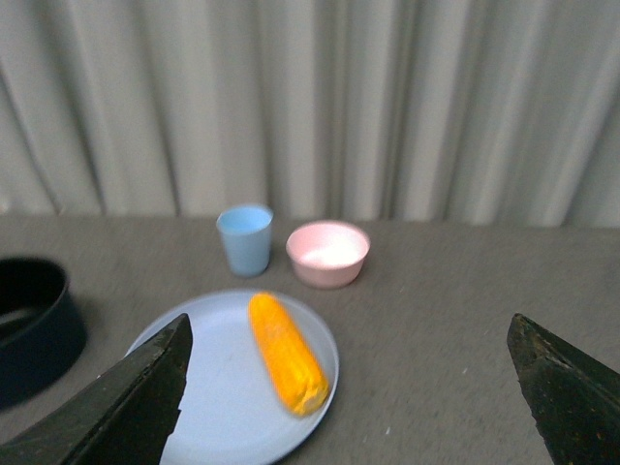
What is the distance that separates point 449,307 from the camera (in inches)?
20.26

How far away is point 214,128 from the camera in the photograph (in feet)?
2.103

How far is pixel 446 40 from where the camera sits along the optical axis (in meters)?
0.577

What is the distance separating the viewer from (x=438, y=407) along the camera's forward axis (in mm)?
387

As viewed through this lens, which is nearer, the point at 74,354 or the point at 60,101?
the point at 74,354

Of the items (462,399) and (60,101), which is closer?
(462,399)

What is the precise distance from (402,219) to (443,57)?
28.8 centimetres

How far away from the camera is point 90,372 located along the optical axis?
0.427 m

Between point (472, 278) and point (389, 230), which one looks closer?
point (472, 278)

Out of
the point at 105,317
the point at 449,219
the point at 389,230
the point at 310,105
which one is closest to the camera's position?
the point at 105,317

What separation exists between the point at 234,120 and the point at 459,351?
480 millimetres

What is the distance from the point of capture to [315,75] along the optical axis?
60.5 cm

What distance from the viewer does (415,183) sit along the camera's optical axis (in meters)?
0.702

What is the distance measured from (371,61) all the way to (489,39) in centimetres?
18.7

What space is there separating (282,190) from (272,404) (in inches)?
16.85

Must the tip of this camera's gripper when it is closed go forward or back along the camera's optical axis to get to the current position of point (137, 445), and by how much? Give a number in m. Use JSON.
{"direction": "back", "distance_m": 0.026}

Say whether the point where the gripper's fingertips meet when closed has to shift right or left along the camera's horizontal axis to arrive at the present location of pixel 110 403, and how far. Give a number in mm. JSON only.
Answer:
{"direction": "left", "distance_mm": 43}

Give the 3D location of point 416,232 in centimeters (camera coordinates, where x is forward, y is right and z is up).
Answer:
(68.5, 18.7, 0.8)

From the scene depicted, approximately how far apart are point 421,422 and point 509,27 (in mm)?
571

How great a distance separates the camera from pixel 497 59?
23.86 inches

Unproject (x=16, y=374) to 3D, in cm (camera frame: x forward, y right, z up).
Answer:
(37.4, -28.7, -13.4)

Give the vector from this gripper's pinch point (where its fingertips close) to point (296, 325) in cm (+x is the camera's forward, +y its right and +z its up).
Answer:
(35.9, -2.4, -8.2)

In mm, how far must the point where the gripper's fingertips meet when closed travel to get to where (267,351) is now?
315

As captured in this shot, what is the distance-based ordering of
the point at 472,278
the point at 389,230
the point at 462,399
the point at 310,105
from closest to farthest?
the point at 462,399
the point at 472,278
the point at 310,105
the point at 389,230

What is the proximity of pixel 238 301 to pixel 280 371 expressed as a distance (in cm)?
14.3

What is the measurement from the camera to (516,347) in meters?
0.096

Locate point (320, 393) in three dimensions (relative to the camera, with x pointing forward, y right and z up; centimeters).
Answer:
(36.1, 0.9, -14.7)
